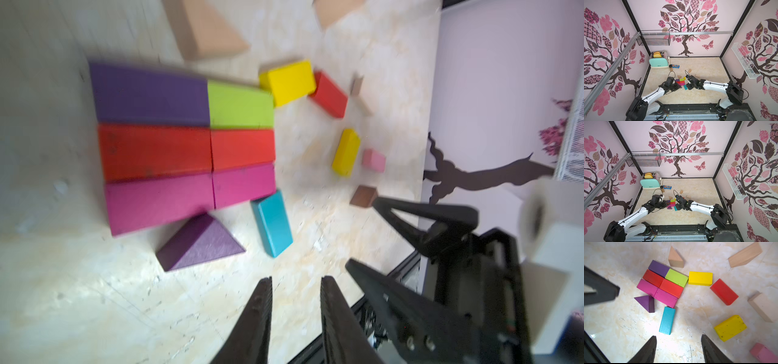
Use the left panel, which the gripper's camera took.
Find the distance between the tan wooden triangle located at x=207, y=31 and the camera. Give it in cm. ~13 cm
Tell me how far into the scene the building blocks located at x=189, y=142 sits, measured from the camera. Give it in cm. ~14 cm
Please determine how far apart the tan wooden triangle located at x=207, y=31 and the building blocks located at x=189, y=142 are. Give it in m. ~0.07 m
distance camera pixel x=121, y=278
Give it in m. ~0.13 m
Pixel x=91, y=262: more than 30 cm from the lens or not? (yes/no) no
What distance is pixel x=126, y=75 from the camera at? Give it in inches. ~4 in
